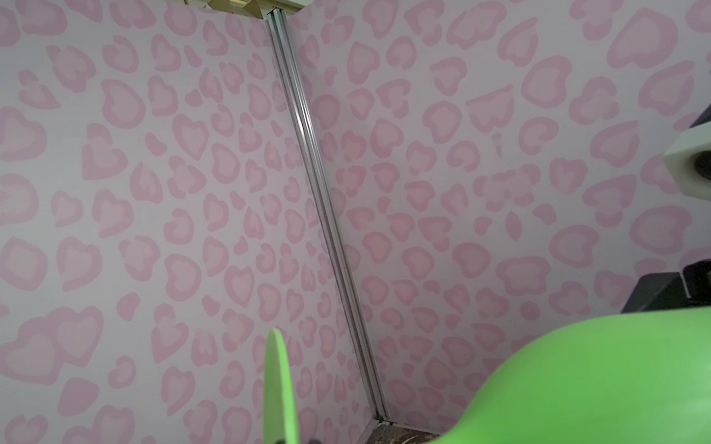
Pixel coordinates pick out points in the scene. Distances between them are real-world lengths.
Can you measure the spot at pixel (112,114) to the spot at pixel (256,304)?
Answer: They're about 382 millimetres apart.
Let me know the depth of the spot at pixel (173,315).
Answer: Its depth is about 520 millimetres.
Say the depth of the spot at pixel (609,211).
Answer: It's 679 millimetres away.
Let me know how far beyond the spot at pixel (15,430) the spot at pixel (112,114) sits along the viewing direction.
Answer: Looks like 170 millimetres.
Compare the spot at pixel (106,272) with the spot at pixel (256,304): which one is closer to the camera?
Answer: The spot at pixel (106,272) is the nearer one.
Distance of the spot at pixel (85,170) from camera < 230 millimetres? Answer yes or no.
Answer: No.
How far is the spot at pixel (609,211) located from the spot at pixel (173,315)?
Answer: Roughly 727 millimetres.
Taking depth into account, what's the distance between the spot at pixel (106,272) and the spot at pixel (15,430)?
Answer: Estimated: 196 millimetres.
